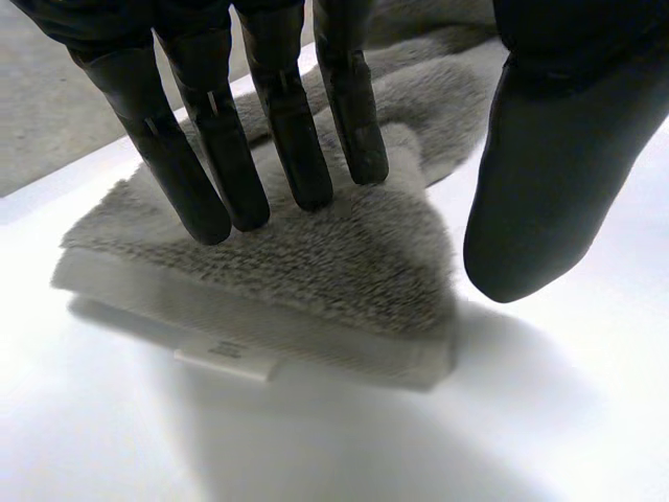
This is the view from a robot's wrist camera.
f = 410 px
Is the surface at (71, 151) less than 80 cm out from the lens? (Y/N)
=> Y.
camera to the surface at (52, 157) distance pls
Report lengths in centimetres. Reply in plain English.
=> The estimated depth of the surface at (52, 157) from the camera is 51.5 cm.
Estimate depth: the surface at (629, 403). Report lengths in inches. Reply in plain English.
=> Looking through the camera, the surface at (629, 403) is about 6.1 in away.
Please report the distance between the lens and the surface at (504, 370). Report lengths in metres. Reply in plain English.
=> Looking through the camera, the surface at (504, 370) is about 0.170 m away.
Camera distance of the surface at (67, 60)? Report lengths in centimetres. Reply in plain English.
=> The surface at (67, 60) sits 49.7 cm from the camera.
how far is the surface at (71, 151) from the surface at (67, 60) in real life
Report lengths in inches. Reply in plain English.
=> The segment joining the surface at (67, 60) and the surface at (71, 151) has a length of 4.3 in.
